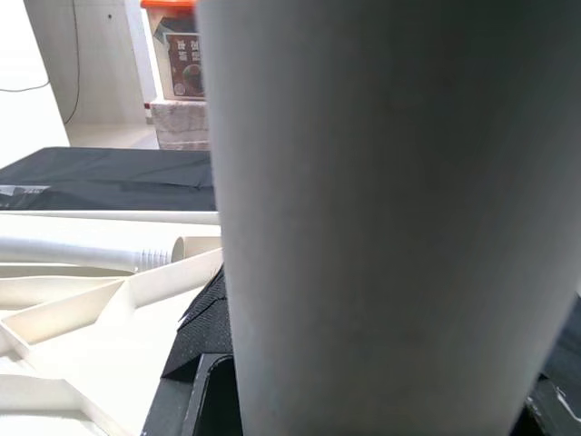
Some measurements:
The camera's distance to the spot at pixel (370, 26) comes out to 0.03 m.
A string stretched from the spot at pixel (68, 270) to the spot at pixel (162, 214) would measure 0.11 m.
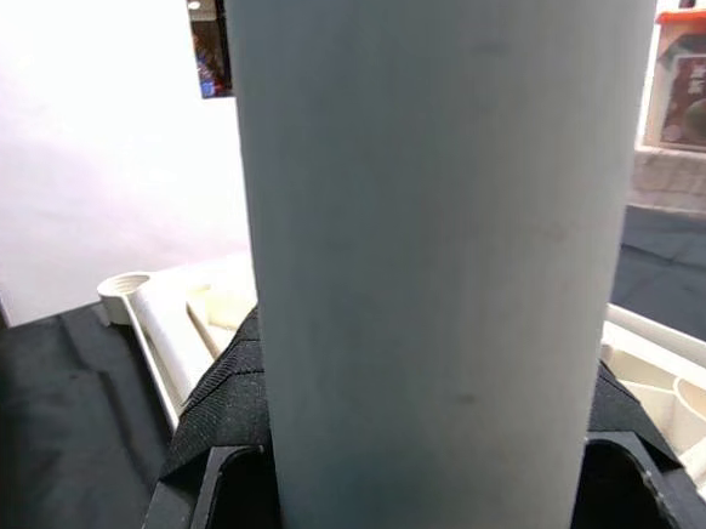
The camera's distance to the spot at pixel (423, 341) comes out to 0.05 m.
A string stretched from the spot at pixel (55, 320) to the spot at pixel (423, 341) would measure 0.52 m.
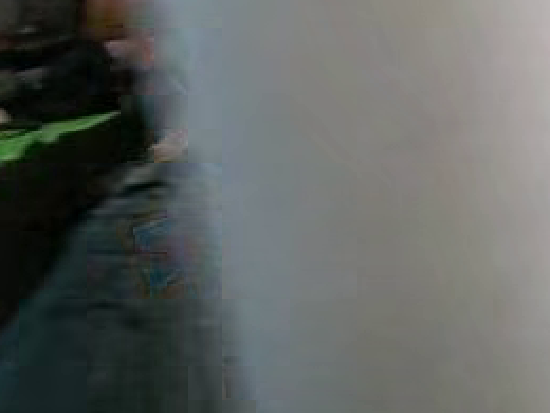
The camera's distance to the spot at pixel (316, 248) comes out to 0.06 m.
A string stretched from the spot at pixel (79, 306) to the spot at pixel (81, 407) would measure 0.01 m.
